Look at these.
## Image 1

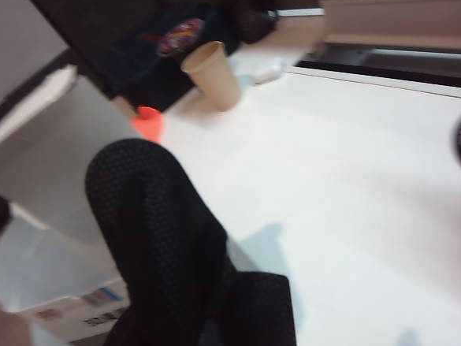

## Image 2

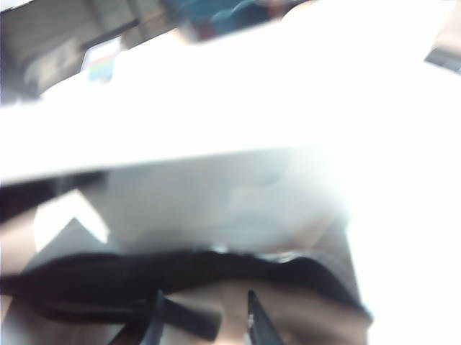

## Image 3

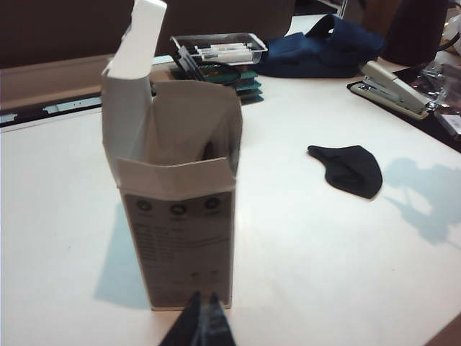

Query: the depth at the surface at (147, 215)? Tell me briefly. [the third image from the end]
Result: It's about 7.7 centimetres away.
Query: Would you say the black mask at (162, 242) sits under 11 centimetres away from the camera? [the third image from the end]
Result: Yes
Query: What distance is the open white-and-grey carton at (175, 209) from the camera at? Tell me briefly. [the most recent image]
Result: I'd estimate 22.0 centimetres.
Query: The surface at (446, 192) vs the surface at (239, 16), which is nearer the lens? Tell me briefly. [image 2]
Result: The surface at (446, 192), I think.
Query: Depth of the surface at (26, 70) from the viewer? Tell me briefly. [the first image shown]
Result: Roughly 228.1 centimetres from the viewpoint.
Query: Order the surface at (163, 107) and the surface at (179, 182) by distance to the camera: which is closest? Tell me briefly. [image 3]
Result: Going with the surface at (179, 182).
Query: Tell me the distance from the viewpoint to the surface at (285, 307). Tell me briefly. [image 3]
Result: The surface at (285, 307) sits about 33.3 centimetres away.
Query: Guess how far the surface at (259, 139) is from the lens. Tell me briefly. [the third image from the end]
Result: 51.8 centimetres from the camera.
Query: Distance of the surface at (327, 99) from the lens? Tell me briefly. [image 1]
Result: Around 50.0 centimetres.
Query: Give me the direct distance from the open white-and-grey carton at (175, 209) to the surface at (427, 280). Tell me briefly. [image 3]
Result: About 31.2 centimetres.
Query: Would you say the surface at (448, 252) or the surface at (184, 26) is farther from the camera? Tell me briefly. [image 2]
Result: The surface at (184, 26) is further away.
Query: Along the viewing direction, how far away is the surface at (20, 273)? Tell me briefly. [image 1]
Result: It's about 25.5 centimetres away.
